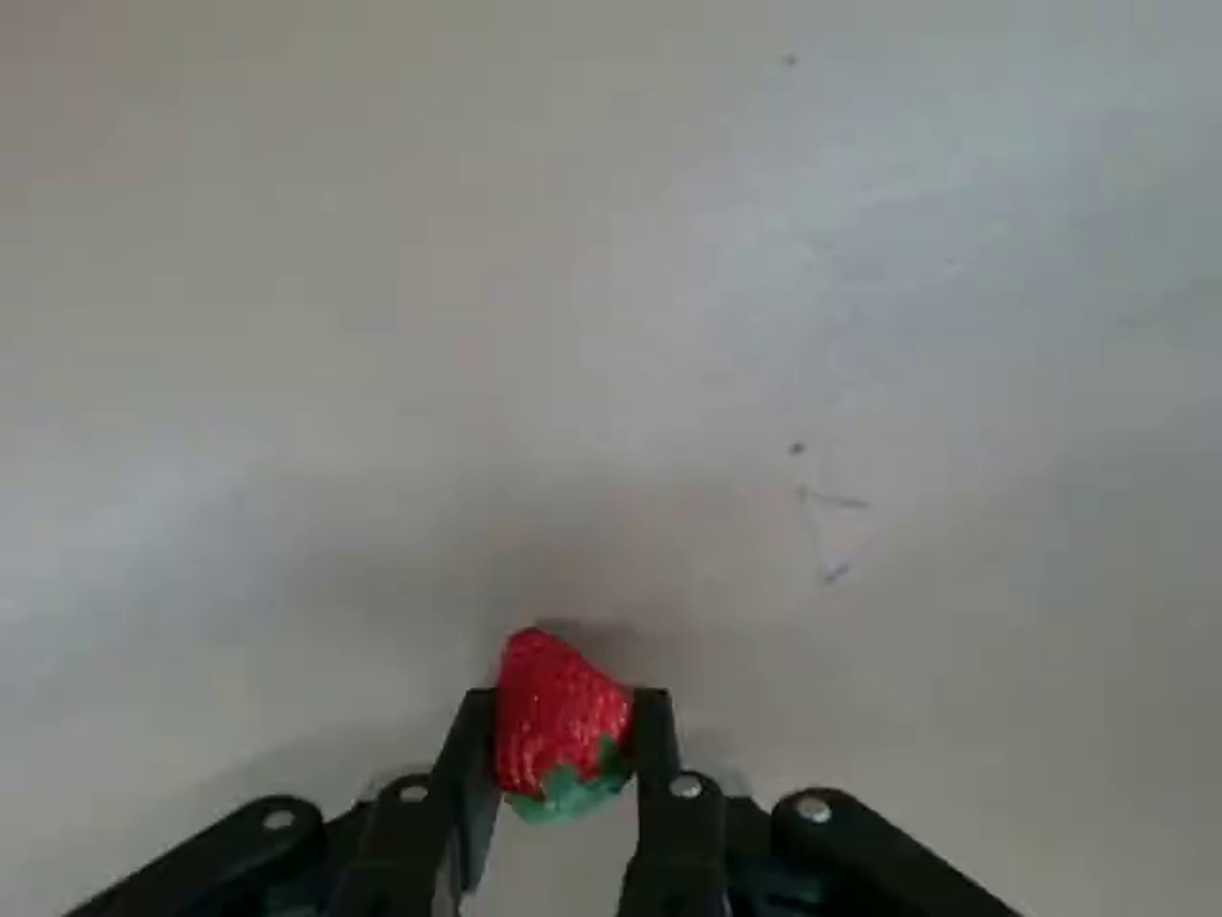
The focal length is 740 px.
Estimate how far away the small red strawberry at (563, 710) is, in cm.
14.0
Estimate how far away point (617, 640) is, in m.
0.160
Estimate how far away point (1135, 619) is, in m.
0.160
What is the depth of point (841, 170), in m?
0.154
